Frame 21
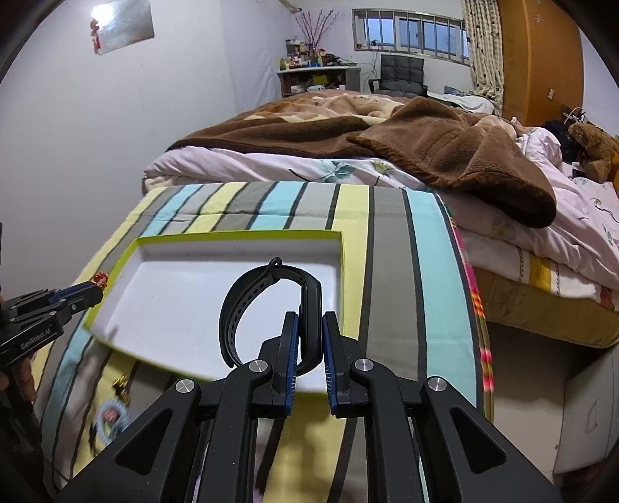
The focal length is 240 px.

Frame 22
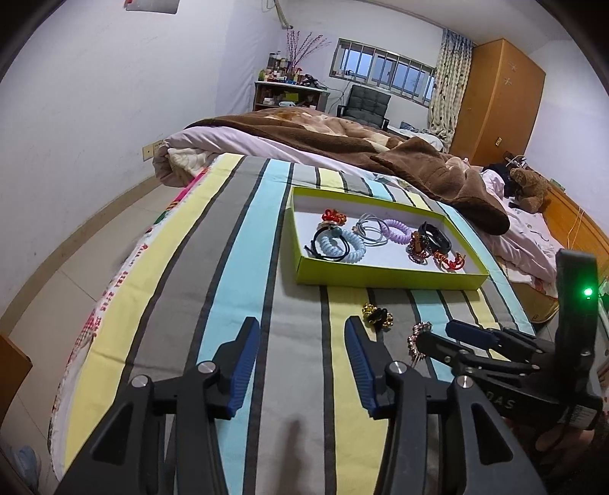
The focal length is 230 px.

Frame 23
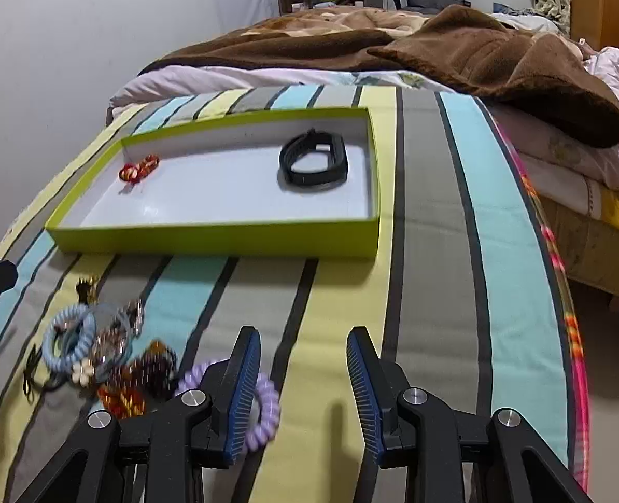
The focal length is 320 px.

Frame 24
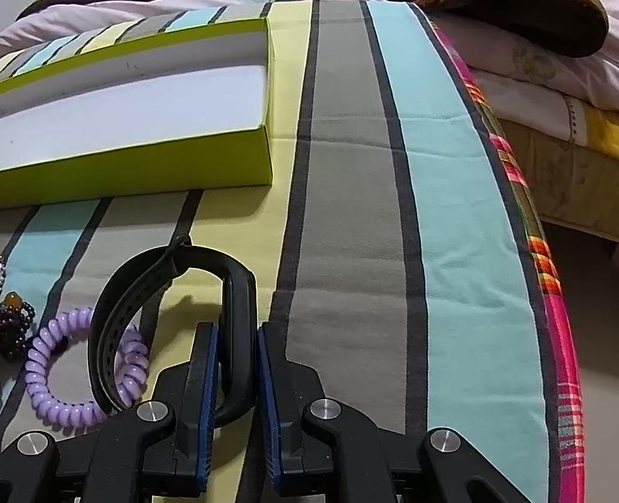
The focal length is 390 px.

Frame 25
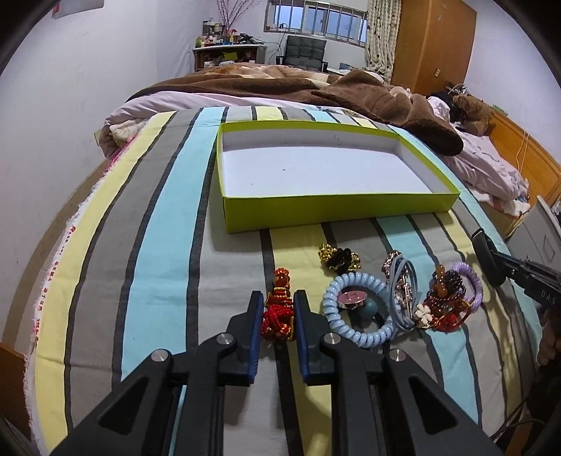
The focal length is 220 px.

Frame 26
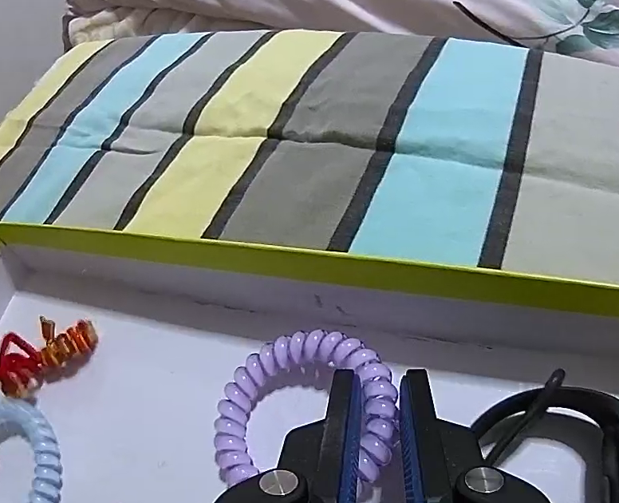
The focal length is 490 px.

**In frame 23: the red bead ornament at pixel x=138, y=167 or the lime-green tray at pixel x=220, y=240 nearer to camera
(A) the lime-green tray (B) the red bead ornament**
A

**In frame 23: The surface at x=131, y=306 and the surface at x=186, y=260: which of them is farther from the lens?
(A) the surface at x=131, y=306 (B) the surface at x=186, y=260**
B

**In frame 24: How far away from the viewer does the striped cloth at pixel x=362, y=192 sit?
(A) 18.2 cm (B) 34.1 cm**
A

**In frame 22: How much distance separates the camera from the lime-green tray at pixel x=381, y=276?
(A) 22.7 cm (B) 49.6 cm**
A

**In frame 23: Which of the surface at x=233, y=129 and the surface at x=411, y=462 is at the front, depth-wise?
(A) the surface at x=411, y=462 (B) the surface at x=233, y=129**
A

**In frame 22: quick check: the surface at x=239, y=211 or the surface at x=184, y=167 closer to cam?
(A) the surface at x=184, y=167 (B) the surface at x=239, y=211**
B

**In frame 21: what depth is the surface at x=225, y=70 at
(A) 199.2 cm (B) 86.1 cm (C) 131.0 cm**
C

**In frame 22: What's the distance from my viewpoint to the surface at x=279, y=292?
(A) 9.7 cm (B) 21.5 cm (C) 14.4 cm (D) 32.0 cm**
B

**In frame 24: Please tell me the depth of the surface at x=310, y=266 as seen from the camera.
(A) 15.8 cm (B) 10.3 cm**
A

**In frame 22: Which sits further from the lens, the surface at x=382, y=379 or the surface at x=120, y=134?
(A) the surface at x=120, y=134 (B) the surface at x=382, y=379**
A

